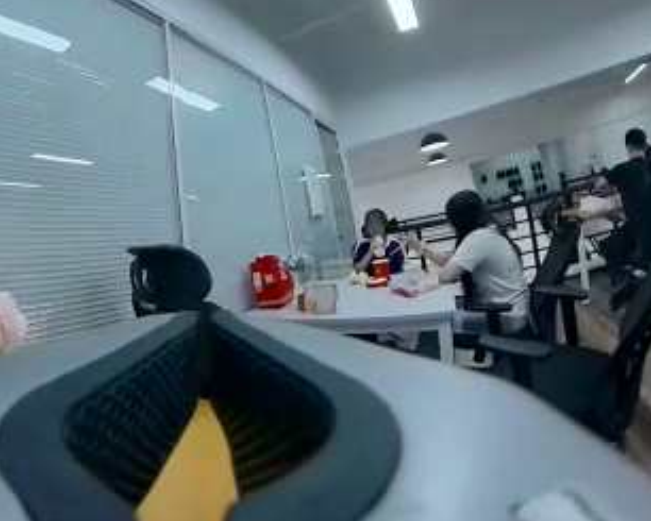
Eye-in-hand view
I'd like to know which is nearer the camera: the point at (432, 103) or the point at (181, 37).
the point at (181, 37)
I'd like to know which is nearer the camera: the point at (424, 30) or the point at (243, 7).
the point at (243, 7)
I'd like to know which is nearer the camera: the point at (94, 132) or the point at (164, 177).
the point at (94, 132)
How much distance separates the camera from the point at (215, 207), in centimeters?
162 cm
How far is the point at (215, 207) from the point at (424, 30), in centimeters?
389 cm
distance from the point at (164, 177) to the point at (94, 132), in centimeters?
40 cm
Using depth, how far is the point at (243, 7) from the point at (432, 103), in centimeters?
274 cm
